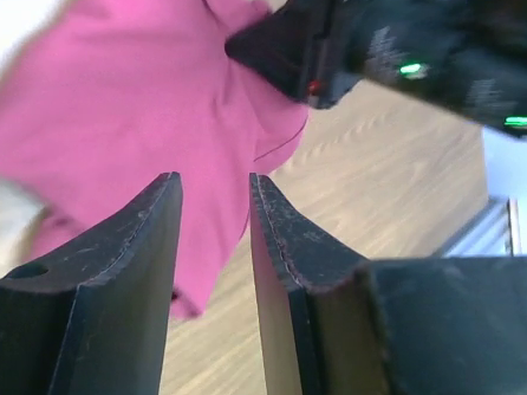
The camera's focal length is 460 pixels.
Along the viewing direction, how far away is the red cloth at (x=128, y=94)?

About 300 mm

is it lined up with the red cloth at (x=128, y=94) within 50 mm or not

No

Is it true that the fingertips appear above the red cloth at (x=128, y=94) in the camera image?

No

